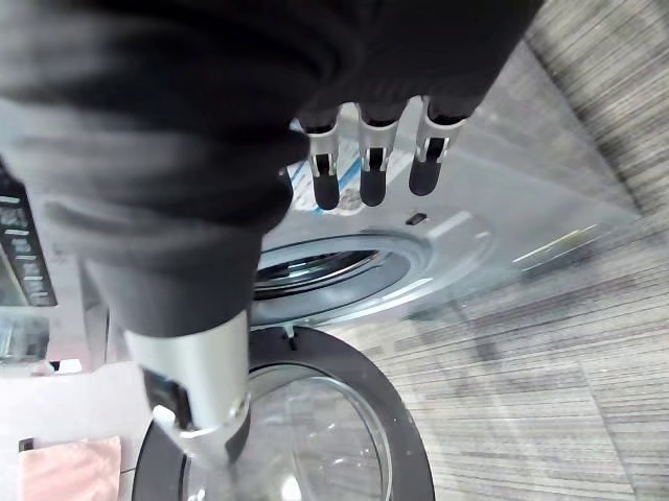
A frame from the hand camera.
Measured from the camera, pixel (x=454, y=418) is 30 in away.
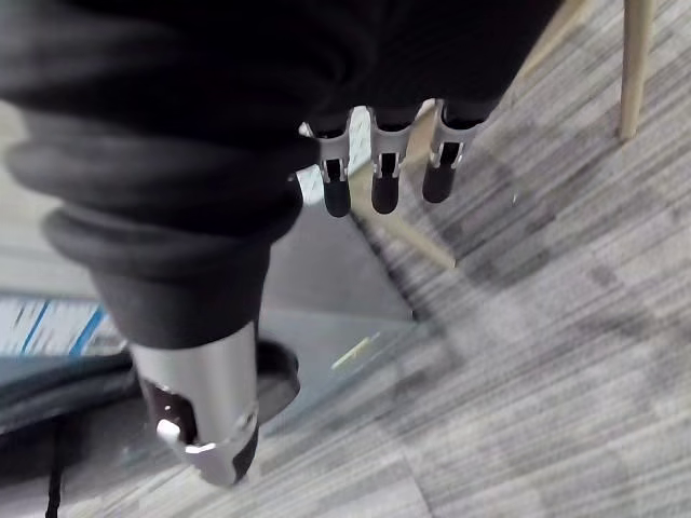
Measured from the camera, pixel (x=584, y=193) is 20 in away.
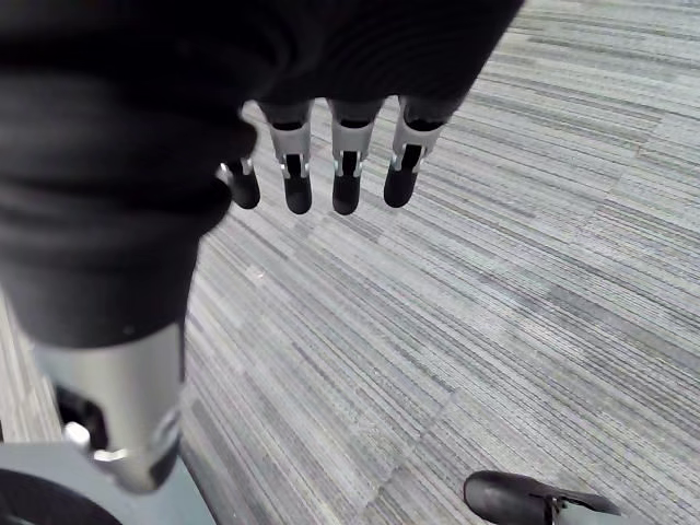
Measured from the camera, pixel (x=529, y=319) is 20 in away.
